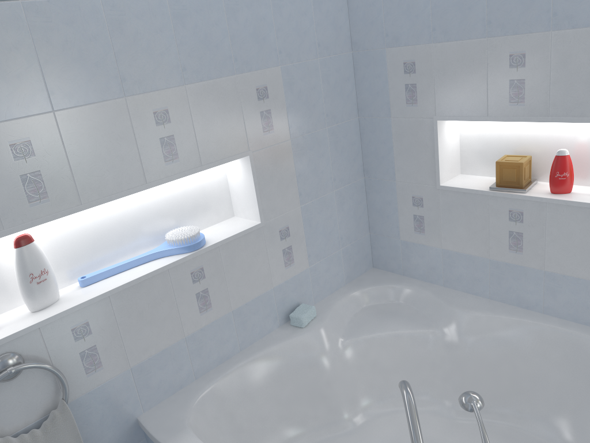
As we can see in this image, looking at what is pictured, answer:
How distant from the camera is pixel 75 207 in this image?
1.75 m

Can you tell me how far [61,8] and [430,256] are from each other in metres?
1.99

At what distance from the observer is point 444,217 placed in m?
2.54

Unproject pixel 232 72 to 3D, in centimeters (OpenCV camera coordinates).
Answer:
(-26, -61, 211)

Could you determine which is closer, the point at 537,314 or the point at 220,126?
the point at 220,126

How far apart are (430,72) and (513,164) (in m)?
0.55

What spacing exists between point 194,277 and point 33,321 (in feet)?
2.06

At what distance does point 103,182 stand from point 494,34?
1.63 meters

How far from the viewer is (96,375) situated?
74.9 inches

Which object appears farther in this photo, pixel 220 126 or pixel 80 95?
pixel 220 126

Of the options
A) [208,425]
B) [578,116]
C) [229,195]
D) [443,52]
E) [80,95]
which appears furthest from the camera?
[229,195]

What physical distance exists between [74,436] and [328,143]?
5.51ft

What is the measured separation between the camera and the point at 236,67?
212 cm

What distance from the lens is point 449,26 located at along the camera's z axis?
2.19m

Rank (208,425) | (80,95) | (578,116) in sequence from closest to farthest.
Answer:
(80,95), (578,116), (208,425)

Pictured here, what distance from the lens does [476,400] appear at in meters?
1.69

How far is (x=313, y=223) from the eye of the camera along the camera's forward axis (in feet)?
8.51

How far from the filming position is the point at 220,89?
82.1 inches

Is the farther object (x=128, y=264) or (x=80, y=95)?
(x=128, y=264)

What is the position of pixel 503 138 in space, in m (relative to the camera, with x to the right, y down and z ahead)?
(0.97, -0.39, 2.39)

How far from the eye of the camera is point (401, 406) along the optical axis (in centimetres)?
249

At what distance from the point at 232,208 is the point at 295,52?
781 millimetres

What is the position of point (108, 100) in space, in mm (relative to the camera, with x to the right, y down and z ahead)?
(-648, -422, 1777)
